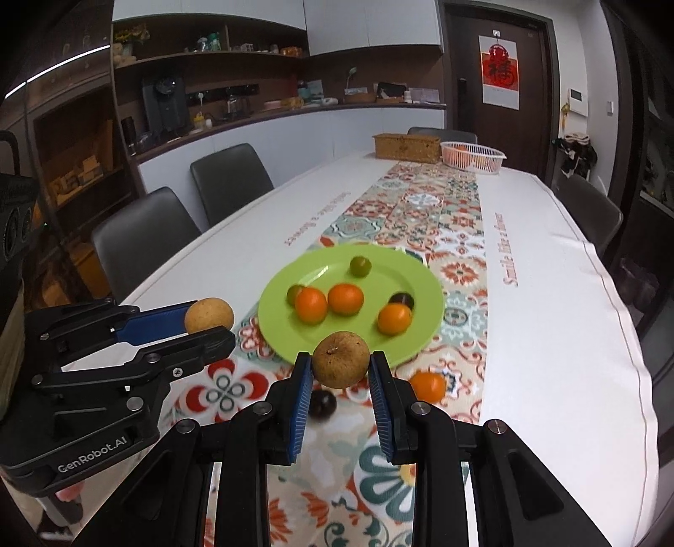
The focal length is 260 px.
Is the dark plum supposed to come closer to the camera or go farther from the camera to get to the brown round fruit @ (340, 358)?

Closer

To bring the plate @ (277, 319) over to the dark plum, does the robot need to move it down or up in the image?

Down

For the orange fruit @ (428, 385) to reach the brown round fruit @ (340, 358), which depth direction relative to the camera is needed: farther or closer?

Closer

Benchmarked against the plate @ (277, 319), is the orange fruit @ (428, 385) farther or closer from the viewer's standpoint?

Closer

The plate @ (277, 319) stays where it is. Does the orange fruit @ (428, 385) need to be moved left or right to reach it?

Left

Quick one: the brown round fruit @ (340, 358) wider than 5.2 centimeters?

Nope

For the dark plum to end up at the orange fruit @ (428, 385), does it shift right or left?

Right

